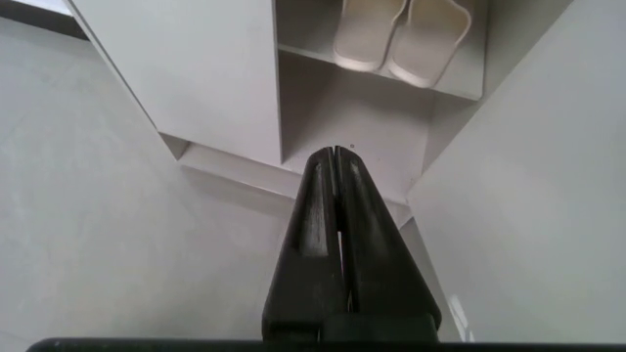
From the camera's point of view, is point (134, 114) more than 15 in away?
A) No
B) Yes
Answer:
B
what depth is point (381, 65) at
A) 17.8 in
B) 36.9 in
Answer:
A
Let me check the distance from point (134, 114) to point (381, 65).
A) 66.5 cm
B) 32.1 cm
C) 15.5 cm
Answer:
A
